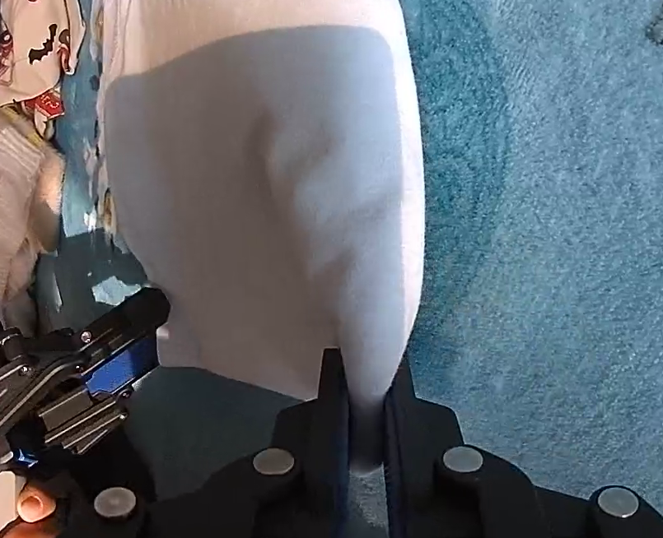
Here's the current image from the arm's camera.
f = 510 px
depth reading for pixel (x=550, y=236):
4.2 in
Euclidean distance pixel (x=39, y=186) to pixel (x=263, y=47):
15.1 in
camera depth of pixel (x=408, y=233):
4.3 in
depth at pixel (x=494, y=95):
4.4 in
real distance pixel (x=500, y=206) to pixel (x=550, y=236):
0.6 in
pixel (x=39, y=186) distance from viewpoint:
16.0 in
